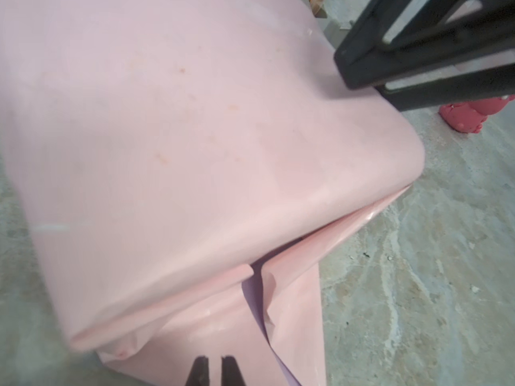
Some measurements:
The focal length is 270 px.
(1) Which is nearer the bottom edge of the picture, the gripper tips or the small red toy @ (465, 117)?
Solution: the gripper tips
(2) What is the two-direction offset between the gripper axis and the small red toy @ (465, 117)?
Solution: right by 0.293m; up by 0.044m
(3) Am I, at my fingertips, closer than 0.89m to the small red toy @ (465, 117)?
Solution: yes
